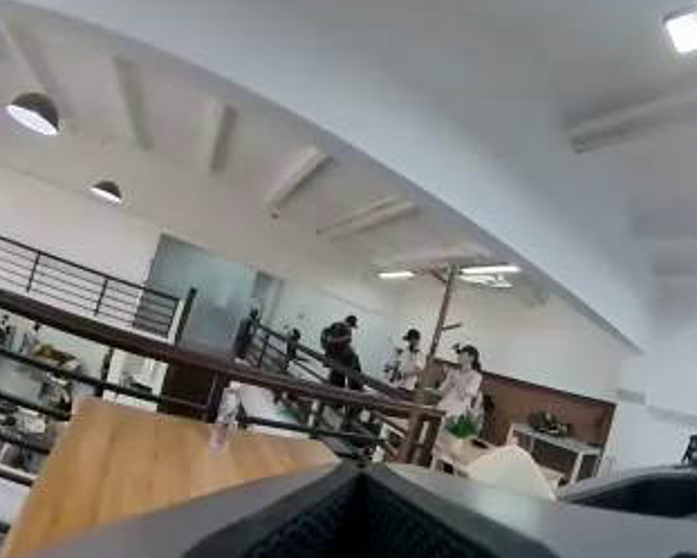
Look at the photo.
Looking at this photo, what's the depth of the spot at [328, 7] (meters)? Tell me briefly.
The estimated depth of the spot at [328, 7] from the camera is 1.505 m.
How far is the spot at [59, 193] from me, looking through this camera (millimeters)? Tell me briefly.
The z-distance from the camera to the spot at [59, 193] is 4873 mm.
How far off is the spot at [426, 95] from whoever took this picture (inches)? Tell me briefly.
The spot at [426, 95] is at a depth of 69.0 in.
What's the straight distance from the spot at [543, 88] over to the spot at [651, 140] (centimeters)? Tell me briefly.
The spot at [543, 88] and the spot at [651, 140] sit about 97.1 cm from each other.
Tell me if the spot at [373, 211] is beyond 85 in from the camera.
yes
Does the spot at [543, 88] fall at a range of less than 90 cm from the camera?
no
